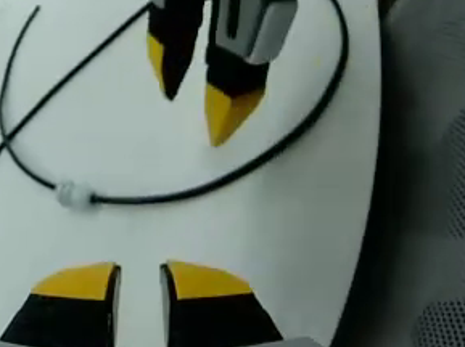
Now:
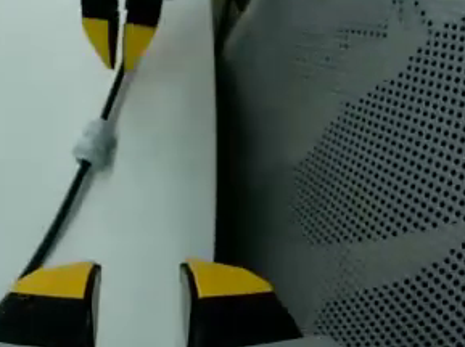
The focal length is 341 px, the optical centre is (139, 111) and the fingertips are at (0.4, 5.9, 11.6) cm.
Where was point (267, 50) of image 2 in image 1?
[418, 33]
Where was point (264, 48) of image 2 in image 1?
[416, 31]
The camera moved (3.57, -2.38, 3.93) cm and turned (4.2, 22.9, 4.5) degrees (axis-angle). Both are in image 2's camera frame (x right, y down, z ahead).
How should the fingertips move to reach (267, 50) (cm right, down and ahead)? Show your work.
In image 1: (418, 33)
Lens distortion: too large to triangulate
Estimated depth ≈ 21.4 cm
Right of the camera ≈ 8.6 cm
Down from the camera ≈ -4.1 cm
From the fingertips = (right, down, depth) - fingertips = (8.6, -4.1, 21.4) - (0.4, 5.9, 11.6) = (8.2, -10.0, 9.8) cm
Between the fingers? no
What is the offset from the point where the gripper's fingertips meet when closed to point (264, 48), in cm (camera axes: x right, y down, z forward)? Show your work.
In image 1: (416, 31)
Lens distortion: too large to triangulate
Estimated depth ≈ 21.8 cm
Right of the camera ≈ 8.5 cm
Down from the camera ≈ -4.3 cm
From the fingertips = (right, down, depth) - fingertips = (8.5, -4.3, 21.8) - (0.4, 5.9, 11.6) = (8.1, -10.2, 10.2) cm
Between the fingers? no
